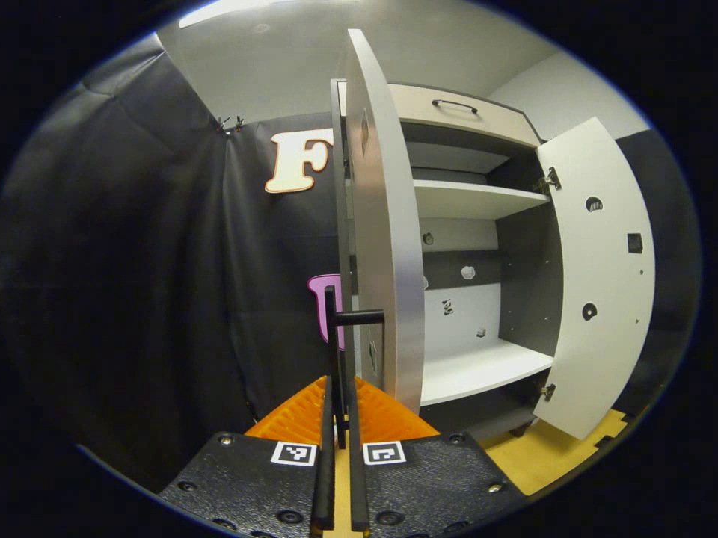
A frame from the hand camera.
Q: Give me the depth of the shoe cabinet located at (461, 202).
A: 466 millimeters
Q: How far away from the viewer does point (430, 175) sit?
A: 625 millimeters
Q: Report the depth value at point (493, 128).
A: 360 millimeters
Q: In terms of depth, which comes first from the camera: point (174, 169) or the drawer located at (461, 112)?
A: the drawer located at (461, 112)
Q: Depth ordering question: point (189, 122) in front of point (175, 397) relative to the camera?
A: nope
